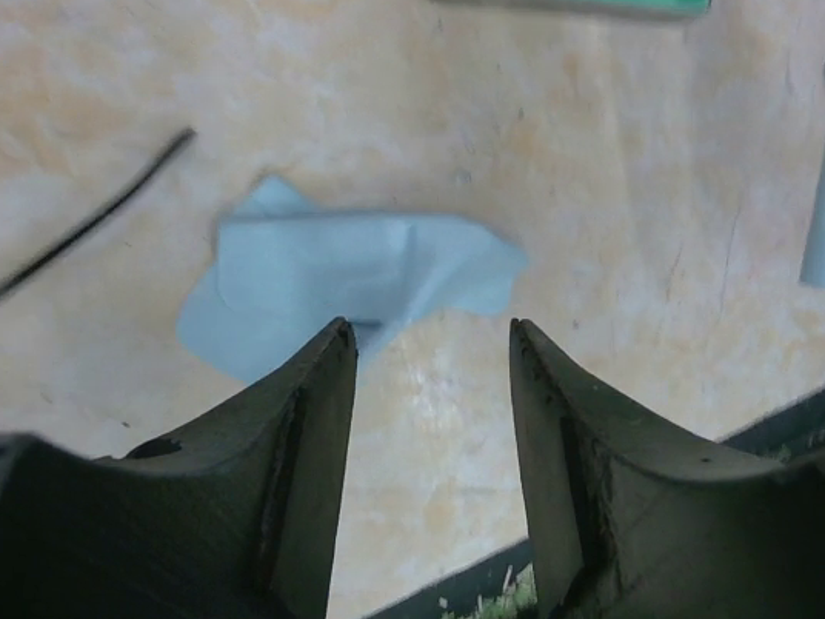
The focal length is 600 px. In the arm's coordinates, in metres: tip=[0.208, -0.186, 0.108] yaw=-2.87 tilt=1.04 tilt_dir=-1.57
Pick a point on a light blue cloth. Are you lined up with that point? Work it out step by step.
Light blue cloth: pixel (300, 265)
Spot straight below the gripper: (335, 330)
Gap right in the image ≈ -0.015 m
Gap up in the image ≈ 0.025 m
Image right, in the arm's axes = (cos(yaw), sin(yaw)) = (cos(-2.87), sin(-2.87)) = (-0.963, -0.268)
Image up, in the arm's axes = (-sin(yaw), cos(yaw)) = (0.268, -0.963)
Move = gap right × image right + gap up × image up = -0.015 × (-0.963, -0.268) + 0.025 × (0.268, -0.963) = (0.021, -0.020) m
New position = tip + move = (0.208, -0.186) + (0.021, -0.020) = (0.229, -0.206) m
Length of the move = √(0.021² + (-0.020)²) = 0.029 m
Lined up (within 0.02 m)? 0.029 ≥ 0.02, so no
